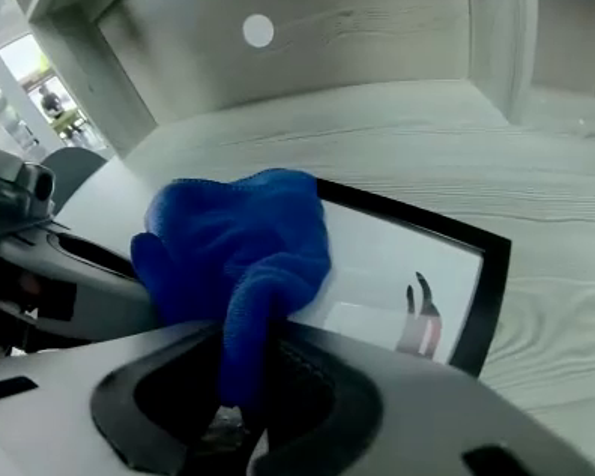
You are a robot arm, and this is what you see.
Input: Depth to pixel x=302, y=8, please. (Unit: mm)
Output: The depth of pixel x=302, y=8 is 217 millimetres.
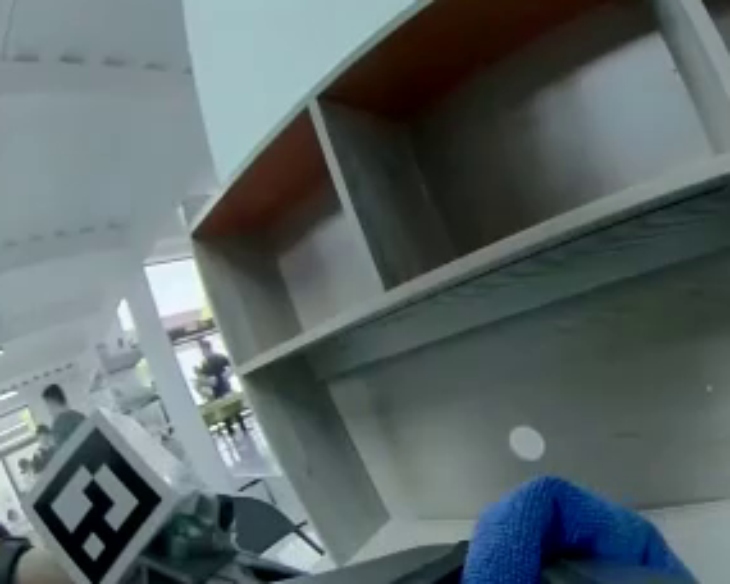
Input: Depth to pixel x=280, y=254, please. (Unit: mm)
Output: The depth of pixel x=280, y=254 is 672 millimetres.
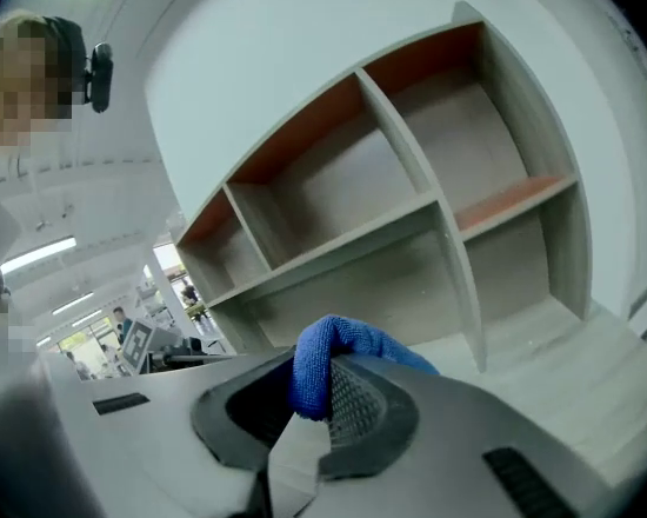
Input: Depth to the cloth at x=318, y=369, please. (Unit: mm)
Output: The depth of the cloth at x=318, y=369 is 84 millimetres.
